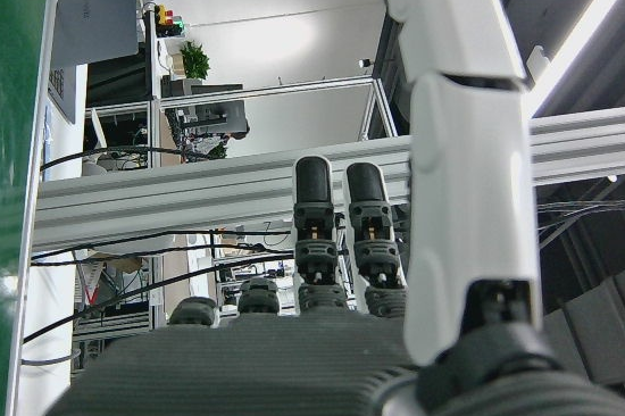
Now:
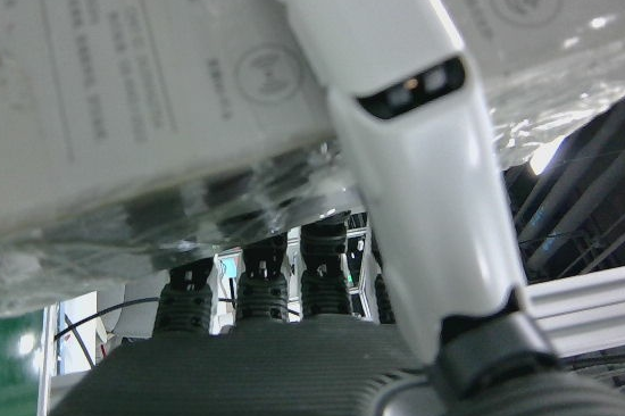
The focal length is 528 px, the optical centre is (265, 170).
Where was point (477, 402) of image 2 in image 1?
on the gripper
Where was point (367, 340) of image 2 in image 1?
on the gripper
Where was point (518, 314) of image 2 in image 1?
on the gripper
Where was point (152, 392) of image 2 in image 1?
on the gripper
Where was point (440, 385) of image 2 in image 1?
on the gripper
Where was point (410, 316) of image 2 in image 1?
on the gripper
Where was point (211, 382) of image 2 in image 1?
on the gripper
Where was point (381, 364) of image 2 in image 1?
on the gripper
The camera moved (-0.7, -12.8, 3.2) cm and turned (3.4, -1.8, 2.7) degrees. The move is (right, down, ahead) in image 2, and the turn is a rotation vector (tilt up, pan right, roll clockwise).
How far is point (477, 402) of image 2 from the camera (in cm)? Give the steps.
In image 1: it moves with the camera, so can't triangulate
Estimated depth ≈ 7.6 cm
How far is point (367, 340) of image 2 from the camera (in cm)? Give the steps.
In image 1: it moves with the camera, so can't triangulate
Estimated depth ≈ 10.9 cm
